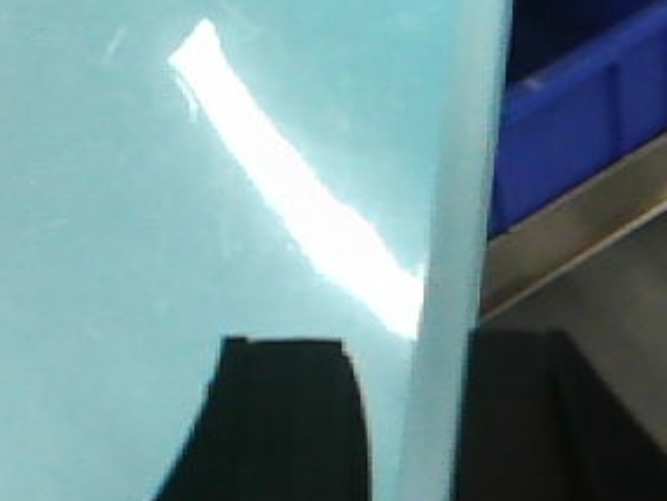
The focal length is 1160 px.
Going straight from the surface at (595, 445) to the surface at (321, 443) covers 2 cm.
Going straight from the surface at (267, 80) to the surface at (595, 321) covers 116 cm.
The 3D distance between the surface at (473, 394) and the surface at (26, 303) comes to 14 cm.
